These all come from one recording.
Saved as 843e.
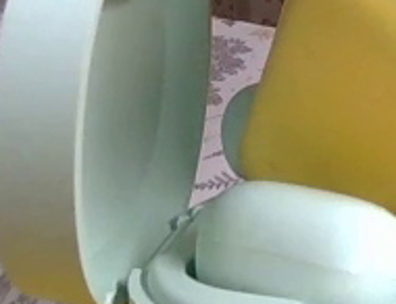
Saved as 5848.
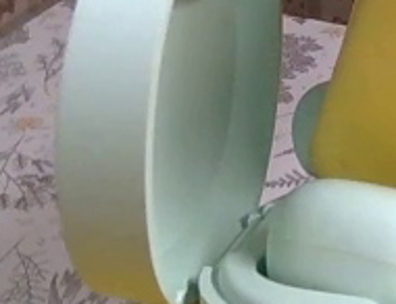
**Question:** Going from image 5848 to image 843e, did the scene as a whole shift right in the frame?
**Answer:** no

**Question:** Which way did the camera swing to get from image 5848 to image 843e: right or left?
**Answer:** right

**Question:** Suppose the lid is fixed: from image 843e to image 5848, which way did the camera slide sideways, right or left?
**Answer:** left

